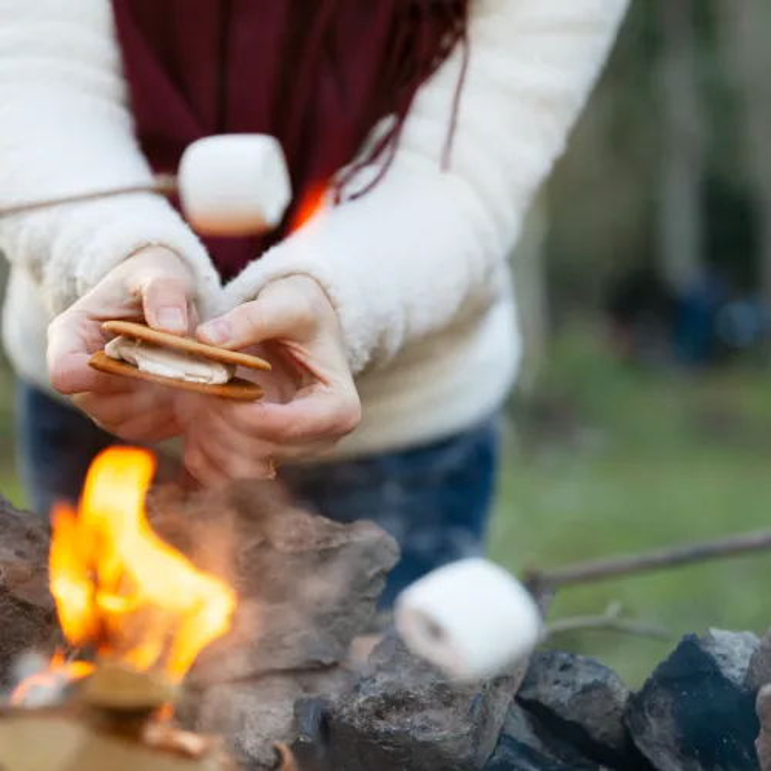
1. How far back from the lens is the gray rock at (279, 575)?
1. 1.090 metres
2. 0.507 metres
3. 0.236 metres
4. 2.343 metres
1.
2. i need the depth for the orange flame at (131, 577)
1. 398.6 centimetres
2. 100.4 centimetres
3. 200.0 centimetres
2.
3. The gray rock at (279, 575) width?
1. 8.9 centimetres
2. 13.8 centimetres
2.
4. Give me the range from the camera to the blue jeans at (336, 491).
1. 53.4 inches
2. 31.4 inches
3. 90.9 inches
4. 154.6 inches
1.
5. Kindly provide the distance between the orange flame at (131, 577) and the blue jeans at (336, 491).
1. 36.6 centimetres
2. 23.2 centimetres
1.
